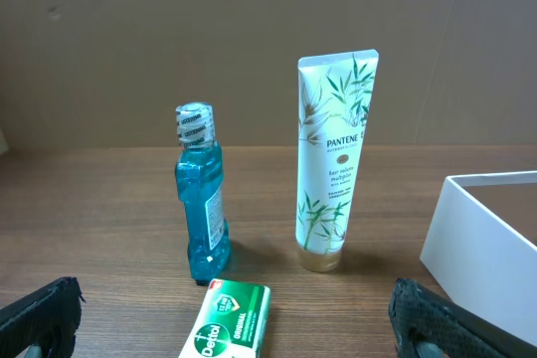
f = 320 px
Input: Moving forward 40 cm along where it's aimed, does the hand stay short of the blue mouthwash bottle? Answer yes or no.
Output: No.
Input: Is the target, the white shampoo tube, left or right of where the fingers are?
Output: Right.
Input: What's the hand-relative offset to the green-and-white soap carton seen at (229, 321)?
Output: Left: 0.6 cm; down: 14.5 cm; forward: 11.2 cm.
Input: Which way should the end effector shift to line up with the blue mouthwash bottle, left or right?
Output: Left.
